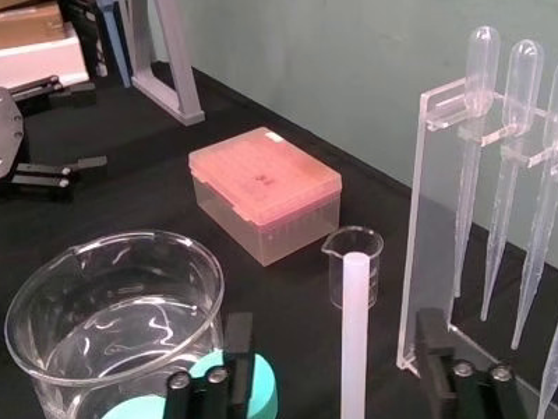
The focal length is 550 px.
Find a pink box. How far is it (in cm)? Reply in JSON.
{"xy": [261, 187], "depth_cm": 44.2}
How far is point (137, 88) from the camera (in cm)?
75.4
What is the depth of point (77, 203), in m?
0.520
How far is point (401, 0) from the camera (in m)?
0.812
